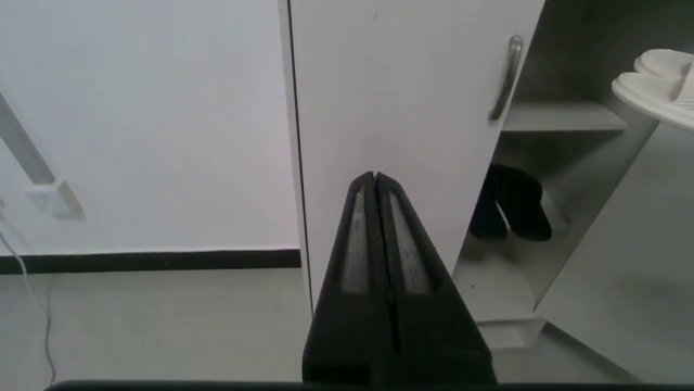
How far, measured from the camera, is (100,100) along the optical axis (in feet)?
2.24

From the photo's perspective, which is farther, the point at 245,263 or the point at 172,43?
the point at 245,263

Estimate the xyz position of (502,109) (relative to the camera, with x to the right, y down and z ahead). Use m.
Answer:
(0.179, -0.105, 0.403)

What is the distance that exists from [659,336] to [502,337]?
314mm

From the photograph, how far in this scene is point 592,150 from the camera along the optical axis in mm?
611

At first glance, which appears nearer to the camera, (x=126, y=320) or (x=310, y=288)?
(x=310, y=288)

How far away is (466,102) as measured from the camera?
1.320ft

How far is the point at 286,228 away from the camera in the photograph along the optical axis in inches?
36.17

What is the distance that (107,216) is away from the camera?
2.836 ft

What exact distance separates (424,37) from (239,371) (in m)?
0.79

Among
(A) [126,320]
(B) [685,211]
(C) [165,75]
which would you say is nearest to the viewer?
(B) [685,211]

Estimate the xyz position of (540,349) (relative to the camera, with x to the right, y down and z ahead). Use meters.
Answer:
(0.475, 0.360, 0.856)

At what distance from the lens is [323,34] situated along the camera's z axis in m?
0.34

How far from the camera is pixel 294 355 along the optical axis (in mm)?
833

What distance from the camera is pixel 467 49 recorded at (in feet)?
1.19

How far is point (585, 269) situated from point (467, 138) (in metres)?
0.41

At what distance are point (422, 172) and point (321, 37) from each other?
0.681 feet

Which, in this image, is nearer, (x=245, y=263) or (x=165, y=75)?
(x=165, y=75)

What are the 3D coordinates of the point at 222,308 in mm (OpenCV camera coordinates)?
(-316, 278, 910)

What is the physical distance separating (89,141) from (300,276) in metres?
0.58

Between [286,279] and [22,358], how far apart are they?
635mm

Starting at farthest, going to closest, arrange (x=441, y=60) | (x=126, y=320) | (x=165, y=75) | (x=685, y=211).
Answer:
(x=126, y=320)
(x=165, y=75)
(x=685, y=211)
(x=441, y=60)

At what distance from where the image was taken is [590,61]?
617 millimetres
